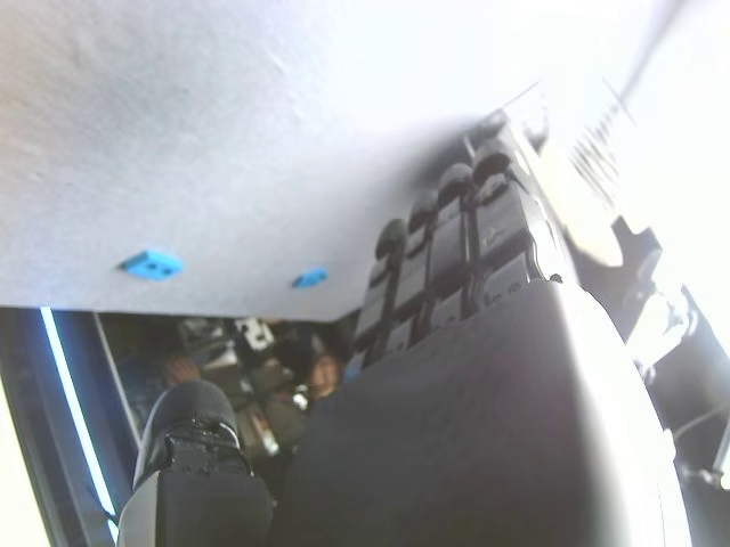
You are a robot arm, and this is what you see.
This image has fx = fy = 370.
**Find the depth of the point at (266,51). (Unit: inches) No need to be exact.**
Approximately 7 inches.

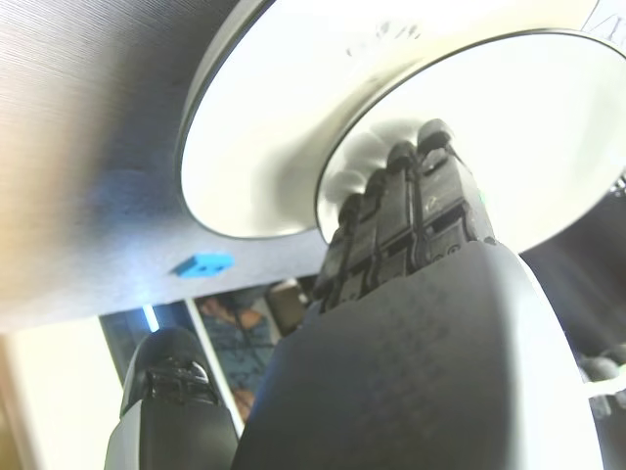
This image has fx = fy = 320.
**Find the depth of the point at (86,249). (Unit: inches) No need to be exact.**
Approximately 7 inches.

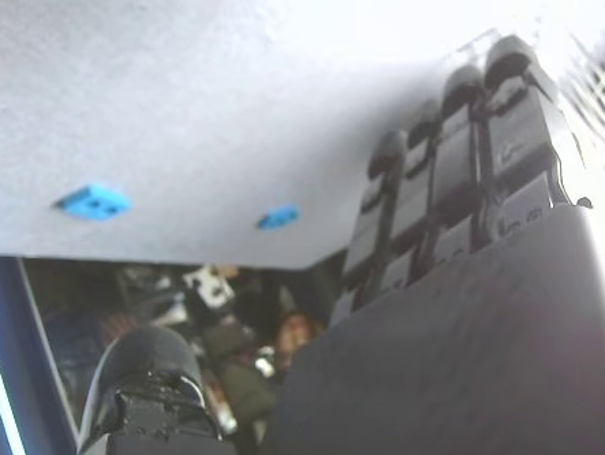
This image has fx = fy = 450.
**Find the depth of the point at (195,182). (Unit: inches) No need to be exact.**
Approximately 16 inches.

